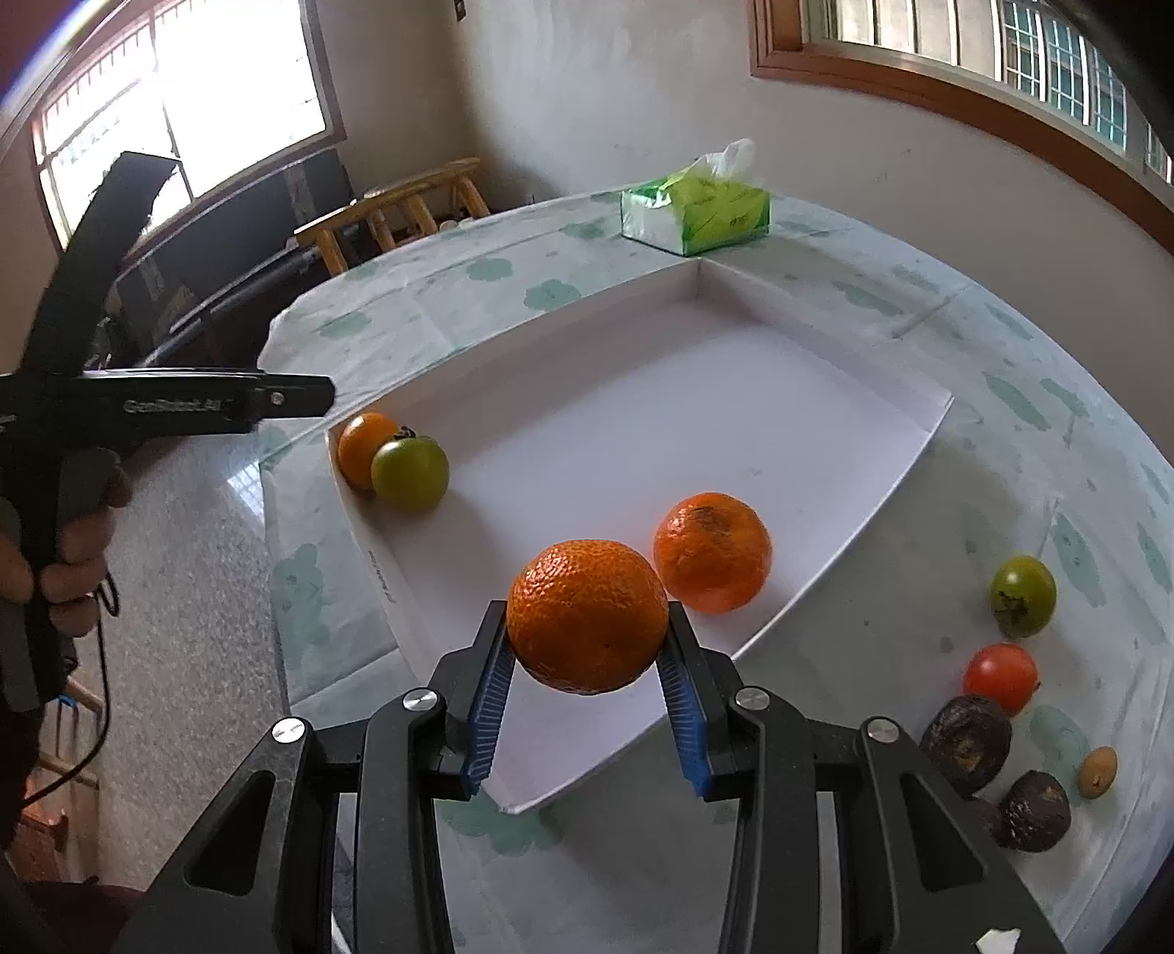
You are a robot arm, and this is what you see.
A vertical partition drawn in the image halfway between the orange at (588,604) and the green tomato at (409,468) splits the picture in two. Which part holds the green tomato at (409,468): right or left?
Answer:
left
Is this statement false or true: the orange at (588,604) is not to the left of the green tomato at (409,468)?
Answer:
true
